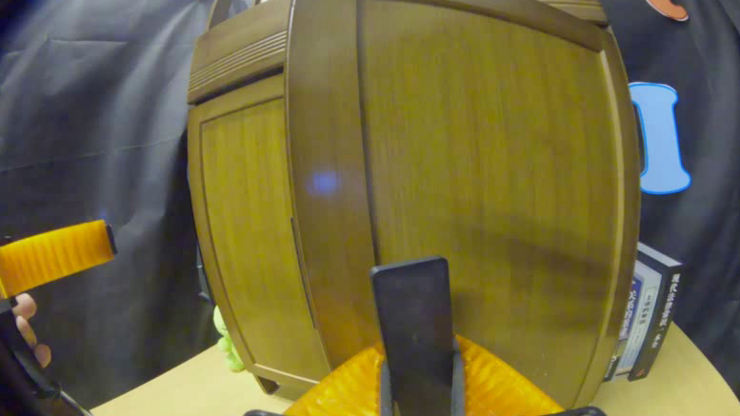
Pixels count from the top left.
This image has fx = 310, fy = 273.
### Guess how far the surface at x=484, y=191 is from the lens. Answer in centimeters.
13 cm.

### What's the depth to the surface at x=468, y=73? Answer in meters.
0.12 m.

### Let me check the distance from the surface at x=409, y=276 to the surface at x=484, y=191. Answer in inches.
2 in.

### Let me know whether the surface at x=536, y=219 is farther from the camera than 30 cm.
Nope.

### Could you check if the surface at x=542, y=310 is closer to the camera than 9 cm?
Nope.

